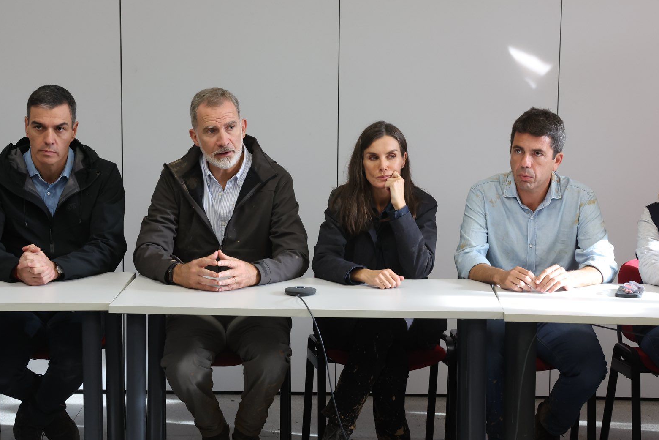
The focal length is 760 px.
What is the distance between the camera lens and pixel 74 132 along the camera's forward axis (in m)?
2.98

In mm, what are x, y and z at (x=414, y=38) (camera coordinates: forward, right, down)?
(3843, 422, -900)

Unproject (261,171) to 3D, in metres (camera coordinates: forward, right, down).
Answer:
(2.96, -0.26, -0.19)

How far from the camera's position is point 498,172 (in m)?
3.91

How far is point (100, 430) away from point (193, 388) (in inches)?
14.3

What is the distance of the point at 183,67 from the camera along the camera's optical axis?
12.5 feet

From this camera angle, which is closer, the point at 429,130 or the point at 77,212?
the point at 77,212

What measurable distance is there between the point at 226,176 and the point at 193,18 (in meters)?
1.19

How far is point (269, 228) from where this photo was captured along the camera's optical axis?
297 centimetres

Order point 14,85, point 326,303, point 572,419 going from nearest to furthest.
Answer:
1. point 326,303
2. point 572,419
3. point 14,85

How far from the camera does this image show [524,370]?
2.27 meters

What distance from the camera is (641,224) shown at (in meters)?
3.05

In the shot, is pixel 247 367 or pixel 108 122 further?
pixel 108 122

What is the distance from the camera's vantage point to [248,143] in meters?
3.07

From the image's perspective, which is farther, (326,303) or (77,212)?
(77,212)

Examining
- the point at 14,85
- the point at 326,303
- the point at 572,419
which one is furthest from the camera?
the point at 14,85

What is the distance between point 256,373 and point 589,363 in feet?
3.77

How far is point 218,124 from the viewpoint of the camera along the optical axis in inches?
112

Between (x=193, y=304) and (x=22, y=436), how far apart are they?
1103mm

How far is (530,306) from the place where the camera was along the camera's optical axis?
232 centimetres

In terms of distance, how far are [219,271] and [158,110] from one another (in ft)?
4.83

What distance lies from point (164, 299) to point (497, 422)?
4.22ft

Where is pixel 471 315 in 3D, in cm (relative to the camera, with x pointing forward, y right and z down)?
(224, 41, 28)
